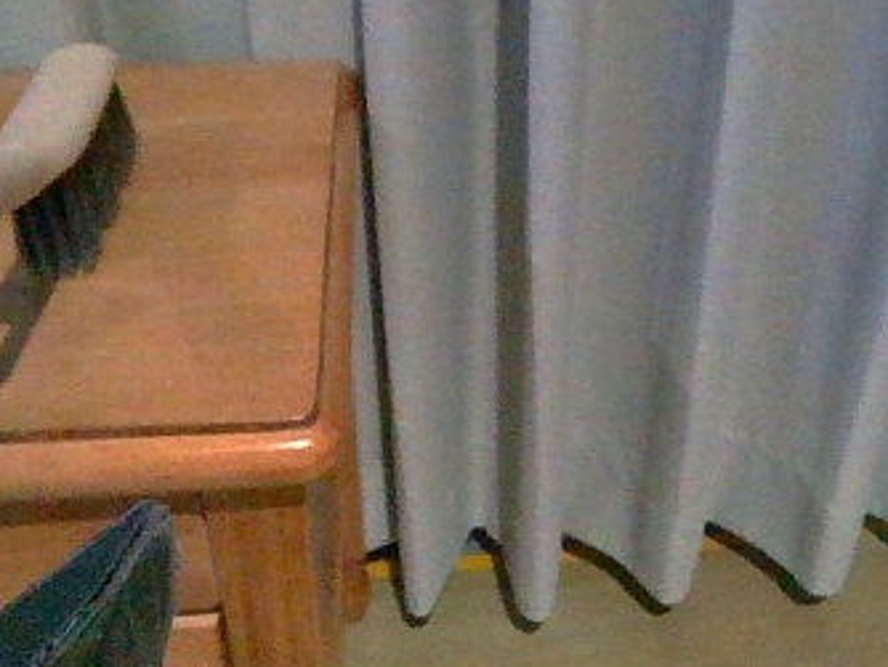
sideways offset of the brush at pixel (9, 163) from fingertips	Left: 0.19 metres
forward gap from fingertips along the tool axis to the brush at pixel (9, 163)	0.28 metres
